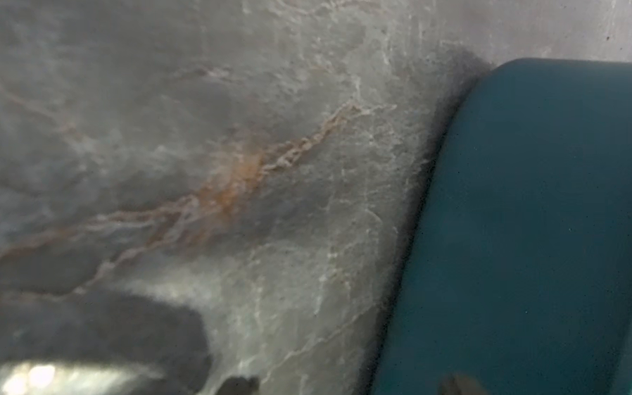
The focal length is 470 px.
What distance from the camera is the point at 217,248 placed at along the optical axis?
0.10 metres

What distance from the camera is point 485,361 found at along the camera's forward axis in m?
0.12

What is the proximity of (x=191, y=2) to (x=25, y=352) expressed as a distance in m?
0.06

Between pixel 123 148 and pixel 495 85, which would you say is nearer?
pixel 123 148

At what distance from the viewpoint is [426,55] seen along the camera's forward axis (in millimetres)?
130

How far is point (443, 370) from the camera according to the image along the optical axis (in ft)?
0.44

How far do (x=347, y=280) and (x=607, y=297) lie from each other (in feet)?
0.21

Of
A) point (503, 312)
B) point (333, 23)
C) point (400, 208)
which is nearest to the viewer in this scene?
point (333, 23)

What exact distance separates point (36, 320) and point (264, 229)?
44 millimetres

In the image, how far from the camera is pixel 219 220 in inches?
3.78

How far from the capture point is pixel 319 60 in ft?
0.33

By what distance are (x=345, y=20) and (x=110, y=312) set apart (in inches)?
2.81

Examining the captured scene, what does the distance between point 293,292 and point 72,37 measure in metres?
0.07

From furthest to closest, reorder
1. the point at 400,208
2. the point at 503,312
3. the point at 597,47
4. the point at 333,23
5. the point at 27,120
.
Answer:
1. the point at 597,47
2. the point at 400,208
3. the point at 503,312
4. the point at 333,23
5. the point at 27,120

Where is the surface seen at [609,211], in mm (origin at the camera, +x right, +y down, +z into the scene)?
(68, 3, 108)

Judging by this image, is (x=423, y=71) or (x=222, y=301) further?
(x=423, y=71)

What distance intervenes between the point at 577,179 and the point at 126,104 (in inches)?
4.02

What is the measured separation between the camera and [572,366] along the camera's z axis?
0.359 ft

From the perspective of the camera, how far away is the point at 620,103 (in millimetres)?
114

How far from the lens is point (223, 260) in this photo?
10.0cm

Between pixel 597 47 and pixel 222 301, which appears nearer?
pixel 222 301

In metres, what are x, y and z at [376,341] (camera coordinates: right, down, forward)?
(0.020, 0.042, 0.156)

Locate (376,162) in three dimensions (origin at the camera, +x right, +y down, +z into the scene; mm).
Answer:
(17, -9, 127)
